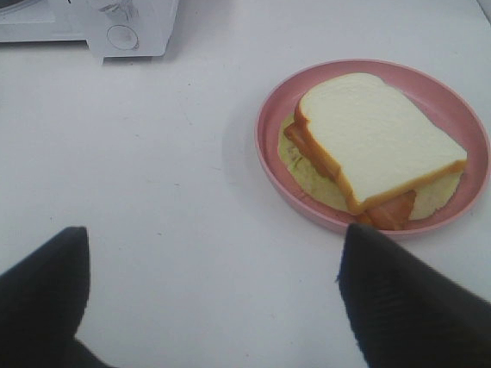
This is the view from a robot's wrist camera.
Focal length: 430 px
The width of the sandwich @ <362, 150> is 15 cm.
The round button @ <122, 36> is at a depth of 51 cm.
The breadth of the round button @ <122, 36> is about 3 cm.
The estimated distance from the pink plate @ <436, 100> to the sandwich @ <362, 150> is 13 cm.
